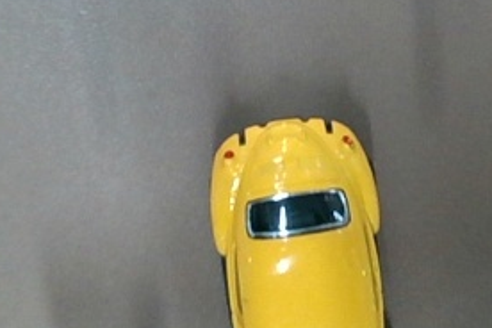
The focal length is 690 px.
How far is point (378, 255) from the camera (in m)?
0.197
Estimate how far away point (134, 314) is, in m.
0.210
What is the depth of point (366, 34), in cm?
20.4
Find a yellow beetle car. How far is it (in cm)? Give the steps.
Position in the image: (295, 202)
Opposite edges: (228, 306), (381, 289)
Size in the image = sqrt((381 - 228)^2 + (306 - 289)^2) = 154 px
True size ≈ 4.2 cm
Depth = focal length * true size / size in the image = 690 * 4.2 / 154 = 18.8 cm
